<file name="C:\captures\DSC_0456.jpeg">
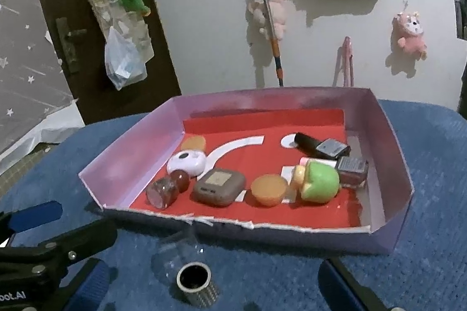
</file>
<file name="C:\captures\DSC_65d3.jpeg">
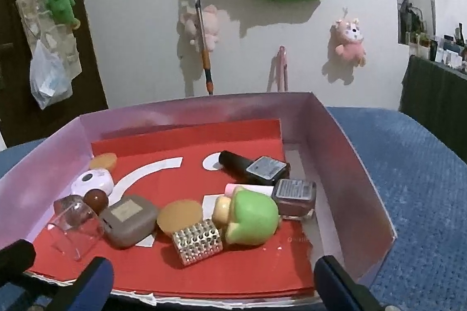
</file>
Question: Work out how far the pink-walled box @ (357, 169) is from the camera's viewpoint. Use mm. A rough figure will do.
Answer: approx. 141 mm

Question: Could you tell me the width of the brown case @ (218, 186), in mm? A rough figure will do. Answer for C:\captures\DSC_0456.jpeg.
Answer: approx. 49 mm

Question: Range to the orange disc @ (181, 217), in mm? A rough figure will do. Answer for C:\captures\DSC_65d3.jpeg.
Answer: approx. 197 mm

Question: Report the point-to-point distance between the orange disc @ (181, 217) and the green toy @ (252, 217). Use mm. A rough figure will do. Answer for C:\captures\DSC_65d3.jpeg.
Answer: approx. 58 mm

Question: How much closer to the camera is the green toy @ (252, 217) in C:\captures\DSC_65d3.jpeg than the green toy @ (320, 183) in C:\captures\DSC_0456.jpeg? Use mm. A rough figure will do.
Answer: 49 mm

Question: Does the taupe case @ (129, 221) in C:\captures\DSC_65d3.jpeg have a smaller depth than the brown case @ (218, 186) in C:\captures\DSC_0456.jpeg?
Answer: yes

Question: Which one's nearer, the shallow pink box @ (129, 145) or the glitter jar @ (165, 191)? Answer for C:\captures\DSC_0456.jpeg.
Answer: the glitter jar

